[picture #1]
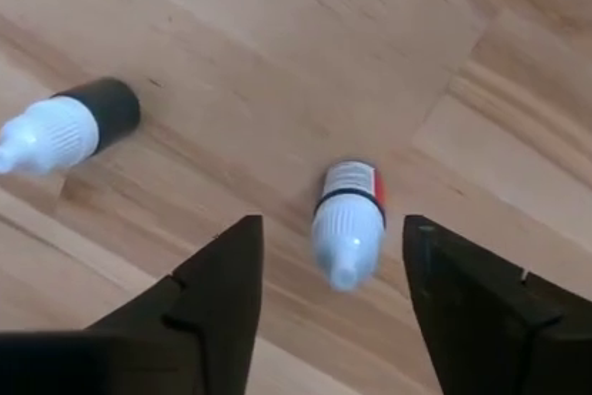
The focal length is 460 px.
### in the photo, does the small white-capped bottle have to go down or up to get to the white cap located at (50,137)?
up

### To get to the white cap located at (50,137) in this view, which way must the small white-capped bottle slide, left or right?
left

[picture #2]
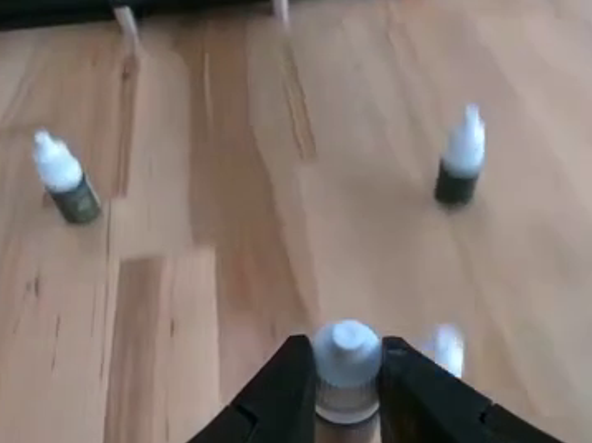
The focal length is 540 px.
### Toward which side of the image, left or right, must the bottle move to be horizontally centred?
right

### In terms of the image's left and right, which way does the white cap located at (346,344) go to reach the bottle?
left

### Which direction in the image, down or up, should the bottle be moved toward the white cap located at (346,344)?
down

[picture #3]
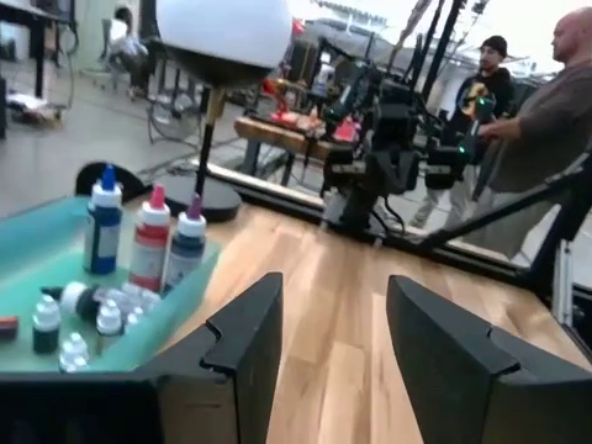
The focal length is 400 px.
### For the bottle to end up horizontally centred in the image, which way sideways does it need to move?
right

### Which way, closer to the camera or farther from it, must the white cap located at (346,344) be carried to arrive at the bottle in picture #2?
farther

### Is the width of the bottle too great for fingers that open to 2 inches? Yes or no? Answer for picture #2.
no

